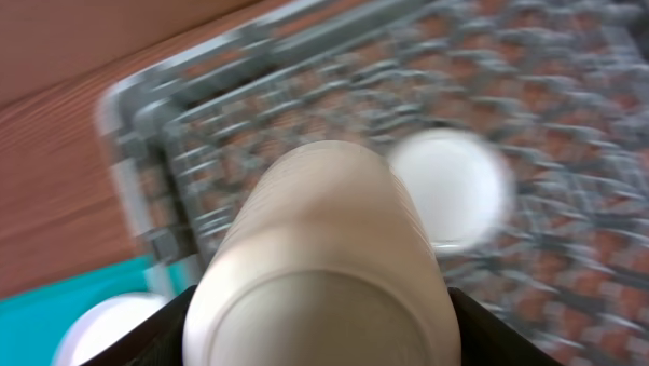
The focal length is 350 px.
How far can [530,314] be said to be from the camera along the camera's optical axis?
1.104 feet

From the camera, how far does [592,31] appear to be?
1.103ft

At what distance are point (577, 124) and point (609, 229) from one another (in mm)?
105

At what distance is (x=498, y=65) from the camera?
357mm

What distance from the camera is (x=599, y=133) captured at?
341 millimetres

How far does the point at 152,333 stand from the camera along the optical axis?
0.07 meters

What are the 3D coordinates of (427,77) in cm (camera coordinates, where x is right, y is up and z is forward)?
(10.8, 11.1, 36.5)

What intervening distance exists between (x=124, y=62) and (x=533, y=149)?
473mm

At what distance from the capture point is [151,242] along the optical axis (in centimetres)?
30.1

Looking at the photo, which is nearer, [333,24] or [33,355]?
[333,24]

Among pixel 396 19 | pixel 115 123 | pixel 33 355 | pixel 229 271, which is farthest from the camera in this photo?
pixel 33 355

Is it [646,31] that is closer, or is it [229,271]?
[229,271]

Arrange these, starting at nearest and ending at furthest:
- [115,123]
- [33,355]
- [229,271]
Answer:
[229,271] < [115,123] < [33,355]

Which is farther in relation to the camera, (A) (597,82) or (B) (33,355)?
(B) (33,355)

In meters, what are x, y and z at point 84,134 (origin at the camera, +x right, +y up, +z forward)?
(-0.293, 0.059, 0.421)

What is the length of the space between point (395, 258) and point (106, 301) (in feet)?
1.42

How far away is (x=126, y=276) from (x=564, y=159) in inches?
18.90

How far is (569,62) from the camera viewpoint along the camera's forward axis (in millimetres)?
347

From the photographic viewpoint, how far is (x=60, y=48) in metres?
0.37

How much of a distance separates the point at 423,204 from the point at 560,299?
184mm

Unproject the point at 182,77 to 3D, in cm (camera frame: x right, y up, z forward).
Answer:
(-13.4, 10.0, 32.7)

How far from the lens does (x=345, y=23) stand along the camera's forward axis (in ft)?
1.11

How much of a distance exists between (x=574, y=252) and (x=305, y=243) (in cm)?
37.2
